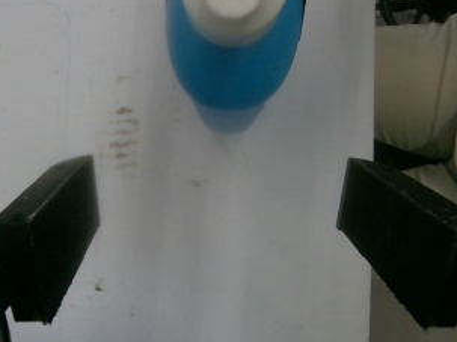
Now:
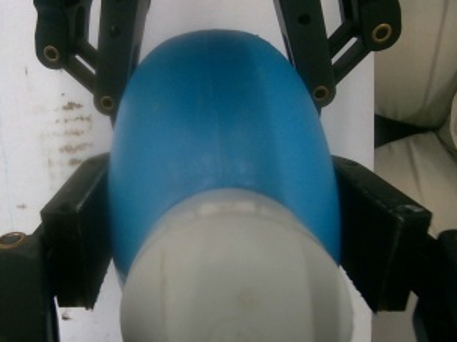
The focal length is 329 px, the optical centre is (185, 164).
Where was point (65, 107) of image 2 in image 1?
[118, 111]
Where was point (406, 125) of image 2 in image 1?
[416, 156]
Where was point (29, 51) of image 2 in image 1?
[95, 67]
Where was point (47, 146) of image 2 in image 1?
[100, 142]
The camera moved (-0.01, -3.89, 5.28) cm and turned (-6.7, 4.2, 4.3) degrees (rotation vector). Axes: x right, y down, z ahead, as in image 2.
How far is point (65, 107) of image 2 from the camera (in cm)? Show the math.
Same point in image 1: (118, 111)
Lens distortion: small
Corrected for the turn = (118, 111) rotated by (6.7, -4.2, -4.3) degrees = (85, 76)
Parallax in y = 76 − 107 = -31 px
Pixels from centre = 76 − 164 = -88 px
Depth = (focal length × move down − pixels from centre × move ahead) / parallax = (329 × (-3.89) − (-88) × 5.28) / (-31) = (-1279.81 − (-464.64)) / (-31) = -815.17 / (-31) = 26.3 cm
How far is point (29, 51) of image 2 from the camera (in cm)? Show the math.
Same point in image 1: (95, 67)
Lens distortion: small
Corrected for the turn = (95, 67) rotated by (6.7, -4.2, -4.3) degrees = (55, 29)
Parallax in x = 55 − 29 = 26 px
Pixels from centre = 55 − 185 = -130 px
Depth = (focal length × move right − pixels from centre × move ahead) / parallax = (329 × (-0.01) − (-130) × 5.28) / 26 = (-3.29 − (-686.4)) / 26 = 683.11 / 26 = 26.3 cm
